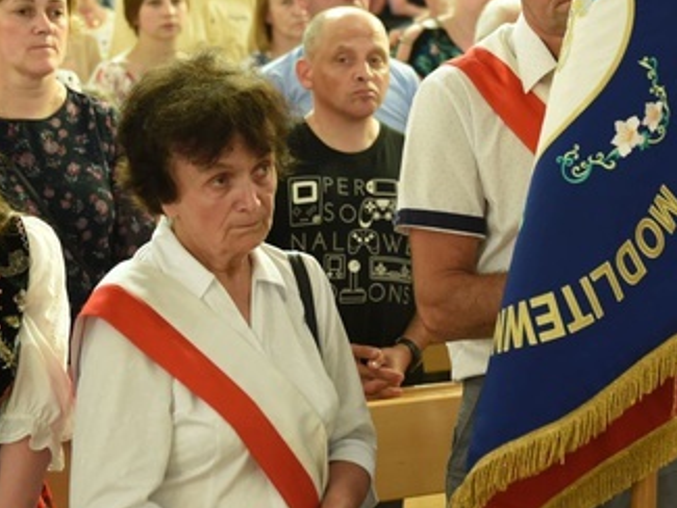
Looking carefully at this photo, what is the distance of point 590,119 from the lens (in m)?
2.09

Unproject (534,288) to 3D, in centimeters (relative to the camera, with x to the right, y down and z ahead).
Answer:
(25, 4, 211)

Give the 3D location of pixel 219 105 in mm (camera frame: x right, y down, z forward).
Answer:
(-164, -207, 2284)

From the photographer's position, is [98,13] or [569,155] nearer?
[569,155]

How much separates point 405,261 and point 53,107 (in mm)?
804

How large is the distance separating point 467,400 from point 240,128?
2.14 feet

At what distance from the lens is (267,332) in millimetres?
2344

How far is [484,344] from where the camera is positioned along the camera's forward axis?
265cm

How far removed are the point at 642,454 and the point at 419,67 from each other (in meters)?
3.90

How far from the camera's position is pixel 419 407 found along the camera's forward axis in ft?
10.3

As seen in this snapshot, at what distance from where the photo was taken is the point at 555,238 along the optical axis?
2.10 m

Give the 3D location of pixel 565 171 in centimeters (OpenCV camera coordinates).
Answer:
(29, -11, 210)

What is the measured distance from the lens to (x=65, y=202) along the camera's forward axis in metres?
3.41

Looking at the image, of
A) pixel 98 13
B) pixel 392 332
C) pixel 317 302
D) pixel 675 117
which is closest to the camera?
pixel 675 117

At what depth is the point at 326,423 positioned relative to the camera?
2.38m

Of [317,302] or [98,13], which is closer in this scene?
[317,302]

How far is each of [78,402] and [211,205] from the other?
0.33 m

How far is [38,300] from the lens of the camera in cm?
252

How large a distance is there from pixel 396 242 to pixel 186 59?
1.21 metres

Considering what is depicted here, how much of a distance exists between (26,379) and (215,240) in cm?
39

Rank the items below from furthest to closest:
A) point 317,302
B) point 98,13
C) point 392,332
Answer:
point 98,13
point 392,332
point 317,302

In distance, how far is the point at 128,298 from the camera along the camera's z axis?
7.41ft

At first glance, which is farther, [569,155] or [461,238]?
[461,238]
